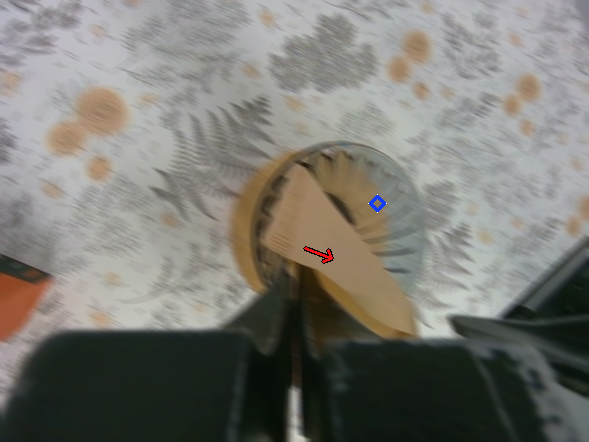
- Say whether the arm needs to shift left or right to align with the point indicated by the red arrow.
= right
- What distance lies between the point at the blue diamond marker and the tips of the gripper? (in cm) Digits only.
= 10.7
